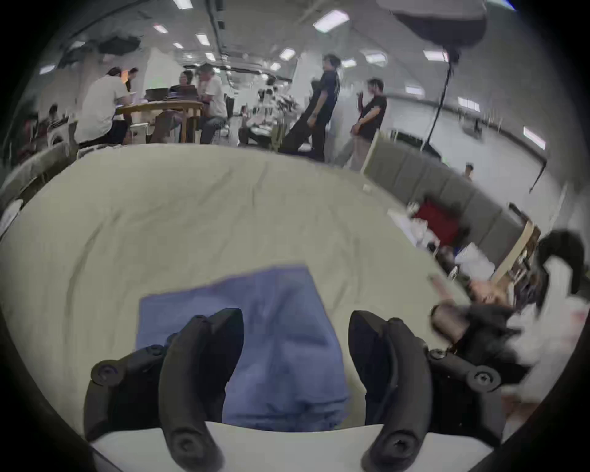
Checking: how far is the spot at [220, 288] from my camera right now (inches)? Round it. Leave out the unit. 9
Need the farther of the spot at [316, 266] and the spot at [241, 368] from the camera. spot at [316, 266]
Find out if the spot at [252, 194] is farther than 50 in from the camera no
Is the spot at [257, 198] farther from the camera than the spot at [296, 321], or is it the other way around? spot at [257, 198]
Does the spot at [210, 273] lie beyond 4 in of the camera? yes
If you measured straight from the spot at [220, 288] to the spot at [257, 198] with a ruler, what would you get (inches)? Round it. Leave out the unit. 12
